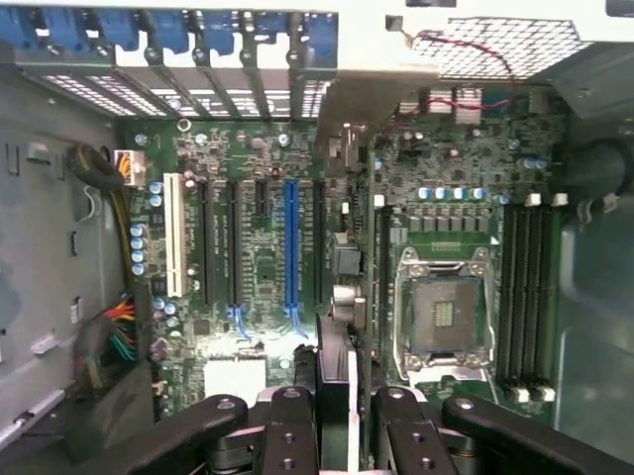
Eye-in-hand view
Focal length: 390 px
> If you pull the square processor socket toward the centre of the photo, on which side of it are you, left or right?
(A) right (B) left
(B)
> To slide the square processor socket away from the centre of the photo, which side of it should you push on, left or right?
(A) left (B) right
(A)
